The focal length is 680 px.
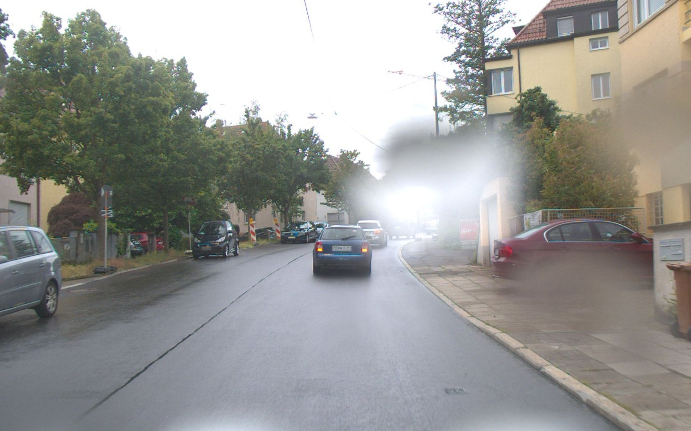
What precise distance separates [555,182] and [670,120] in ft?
9.87

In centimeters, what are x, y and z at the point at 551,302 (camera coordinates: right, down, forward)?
(368, 149, 1200)

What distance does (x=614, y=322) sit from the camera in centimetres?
954

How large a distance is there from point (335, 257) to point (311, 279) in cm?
127

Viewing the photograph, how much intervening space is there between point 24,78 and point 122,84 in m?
3.39

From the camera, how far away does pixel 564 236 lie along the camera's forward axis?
1352 centimetres

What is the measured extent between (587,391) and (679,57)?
44.3 ft

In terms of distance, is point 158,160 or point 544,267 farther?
point 158,160

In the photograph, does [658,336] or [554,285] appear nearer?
[658,336]

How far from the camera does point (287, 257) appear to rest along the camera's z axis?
26.9 metres

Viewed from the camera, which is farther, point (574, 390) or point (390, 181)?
point (390, 181)

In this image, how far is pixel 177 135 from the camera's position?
93.2 ft

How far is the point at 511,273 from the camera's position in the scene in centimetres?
1354

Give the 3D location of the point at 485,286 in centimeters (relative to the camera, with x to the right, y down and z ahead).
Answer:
(315, 153, 1507)

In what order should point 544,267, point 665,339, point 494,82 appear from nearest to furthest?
point 665,339, point 544,267, point 494,82

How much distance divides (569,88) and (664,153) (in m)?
30.0

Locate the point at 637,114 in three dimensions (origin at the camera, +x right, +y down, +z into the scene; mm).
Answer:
(8308, -2751, 19057)

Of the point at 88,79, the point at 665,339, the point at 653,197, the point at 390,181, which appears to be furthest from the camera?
the point at 390,181

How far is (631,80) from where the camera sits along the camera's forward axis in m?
19.3

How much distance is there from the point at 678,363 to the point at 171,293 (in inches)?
435

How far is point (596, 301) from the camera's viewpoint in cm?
1183

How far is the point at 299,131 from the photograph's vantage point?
5554 cm

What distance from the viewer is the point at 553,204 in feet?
57.0
